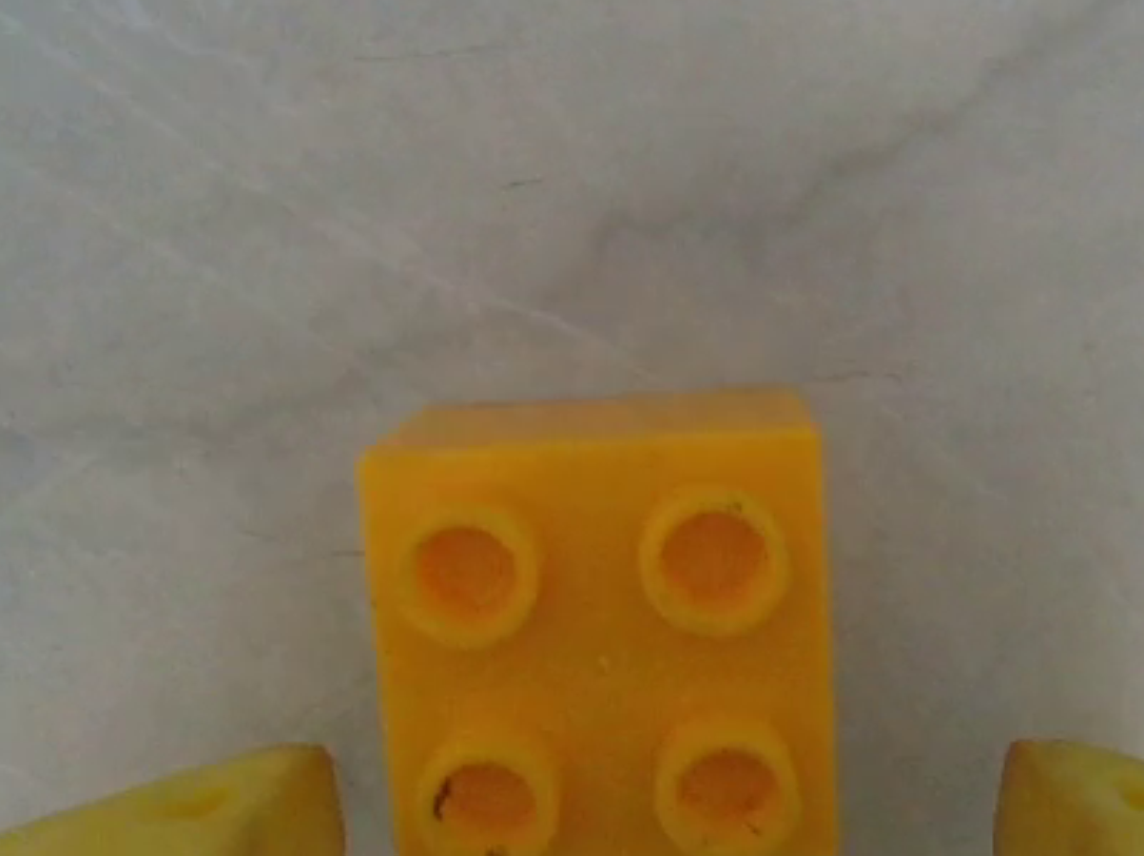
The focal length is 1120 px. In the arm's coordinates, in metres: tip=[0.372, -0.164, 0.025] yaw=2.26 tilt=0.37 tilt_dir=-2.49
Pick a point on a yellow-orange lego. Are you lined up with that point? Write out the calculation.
Yellow-orange lego: at (597, 634)
Going straight down, the gripper lands at: (666, 804)
Error right in the image ≈ -0.005 m
Error up in the image ≈ 0.019 m
Image right, in the arm's axes = (cos(yaw), sin(yaw)) = (cos(2.26), sin(2.26)) = (-0.636, 0.772)
Image up, in the arm's axes = (-sin(yaw), cos(yaw)) = (-0.772, -0.636)
Move = error right * image right + error up * image up = -0.005 * (-0.636, 0.772) + 0.019 * (-0.772, -0.636) = (-0.011, -0.016) m
Goal = tip + move = (0.372, -0.164) + (-0.011, -0.016) = (0.361, -0.180) m
Distance to move = sqrt((-0.011)^2 + (-0.016)^2) = 0.019 m
Lined up (within 0.02 m)? 0.019 < 0.02, so yes
